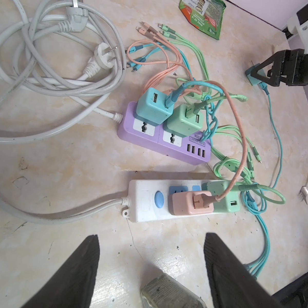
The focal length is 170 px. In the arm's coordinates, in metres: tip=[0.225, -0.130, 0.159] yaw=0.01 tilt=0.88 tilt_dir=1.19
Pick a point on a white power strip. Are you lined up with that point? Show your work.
White power strip: at (141, 199)
Going straight down, the gripper lands at: (100, 224)
Error right in the picture ≈ 0.044 m
Error up in the picture ≈ 0.029 m
Picture right, in the arm's axes = (cos(yaw), sin(yaw)) = (cos(0.01), sin(0.01)) = (1.000, 0.010)
Picture up, in the arm's axes = (-sin(yaw), cos(yaw)) = (-0.010, 1.000)
Move = error right × picture right + error up × picture up = 0.044 × (1.000, 0.010) + 0.029 × (-0.010, 1.000) = (0.044, 0.029) m
Goal = tip + move = (0.225, -0.130) + (0.044, 0.029) = (0.269, -0.101) m
Distance to move = √(0.044² + 0.029²) = 0.053 m
Lined up (within 0.02 m)? 0.053 ≥ 0.02, so no
